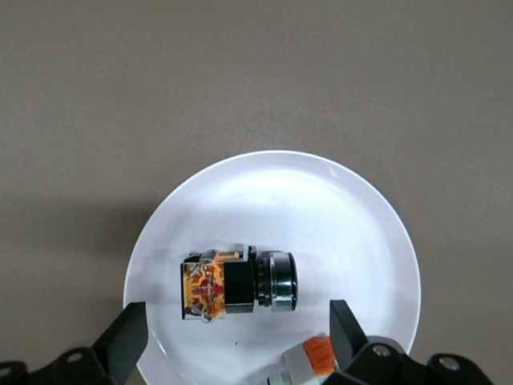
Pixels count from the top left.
Give the distance from the end effector fingertips to the orange switch at x=238, y=285. -> 0.017 meters
